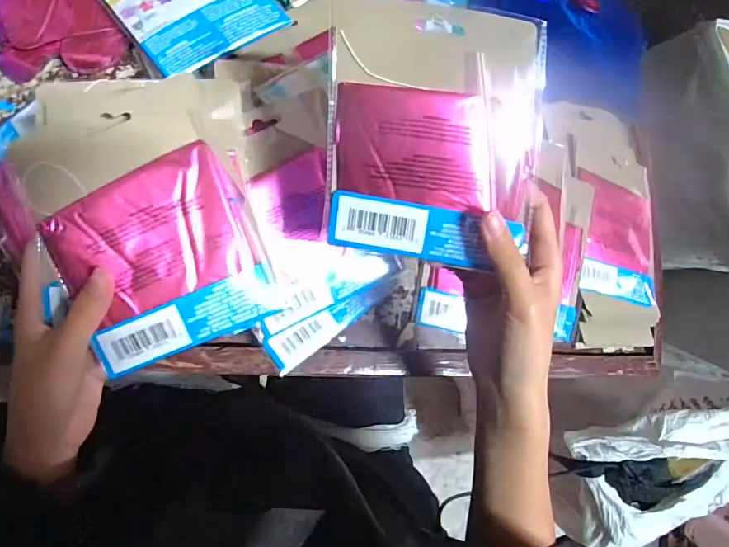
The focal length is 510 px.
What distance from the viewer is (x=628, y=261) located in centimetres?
46.9

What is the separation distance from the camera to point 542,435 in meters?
0.320

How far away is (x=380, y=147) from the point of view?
0.905ft

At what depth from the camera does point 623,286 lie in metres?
0.466

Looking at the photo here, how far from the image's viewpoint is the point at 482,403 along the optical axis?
1.075ft

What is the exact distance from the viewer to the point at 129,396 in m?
0.471

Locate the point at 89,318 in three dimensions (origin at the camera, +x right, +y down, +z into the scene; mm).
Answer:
(-147, 22, 245)

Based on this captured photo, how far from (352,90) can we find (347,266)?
13.7cm

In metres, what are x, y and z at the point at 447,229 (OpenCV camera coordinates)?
(0.048, -0.026, 0.290)

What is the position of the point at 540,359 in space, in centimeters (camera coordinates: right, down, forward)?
(10.9, 4.7, 29.5)

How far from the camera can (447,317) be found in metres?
0.423

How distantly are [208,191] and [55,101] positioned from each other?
108mm

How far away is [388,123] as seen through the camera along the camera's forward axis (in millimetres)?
273

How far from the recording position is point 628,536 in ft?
2.070
